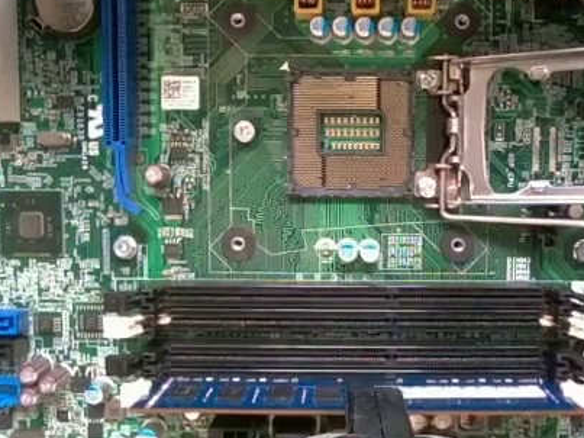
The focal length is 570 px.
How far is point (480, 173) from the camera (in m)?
0.189
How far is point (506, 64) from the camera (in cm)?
18.3
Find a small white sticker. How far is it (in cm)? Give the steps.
Position in the image: (180, 90)
Opposite edges: (161, 92), (199, 92)
Apparent size = 199 - 161 = 38 px
True size: about 1.3 cm
Depth = focal length * true size / apparent size = 570 * 1.3 / 38 = 19.5 cm
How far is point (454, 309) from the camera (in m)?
0.194
